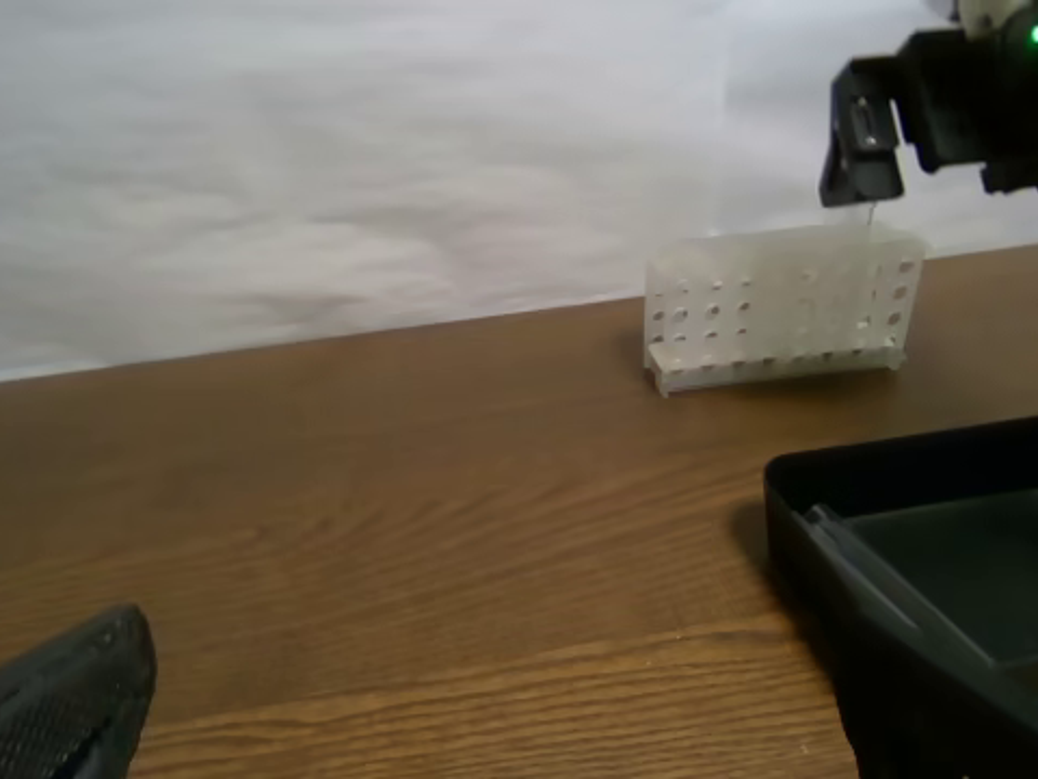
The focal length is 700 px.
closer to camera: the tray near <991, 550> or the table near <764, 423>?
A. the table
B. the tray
B. the tray
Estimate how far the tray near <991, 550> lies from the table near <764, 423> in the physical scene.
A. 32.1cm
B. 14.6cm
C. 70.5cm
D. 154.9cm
B. 14.6cm
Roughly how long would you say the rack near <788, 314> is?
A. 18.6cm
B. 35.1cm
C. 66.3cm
A. 18.6cm
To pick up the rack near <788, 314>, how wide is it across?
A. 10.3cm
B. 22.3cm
A. 10.3cm
